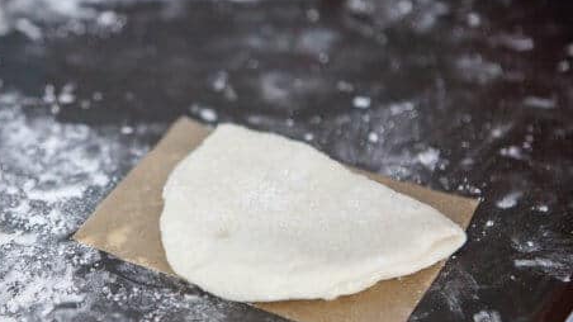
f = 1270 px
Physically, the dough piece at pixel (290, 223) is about 107 millimeters in length.
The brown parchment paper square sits 443 millimeters from the camera.
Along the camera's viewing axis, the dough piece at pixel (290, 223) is 462 millimeters out.
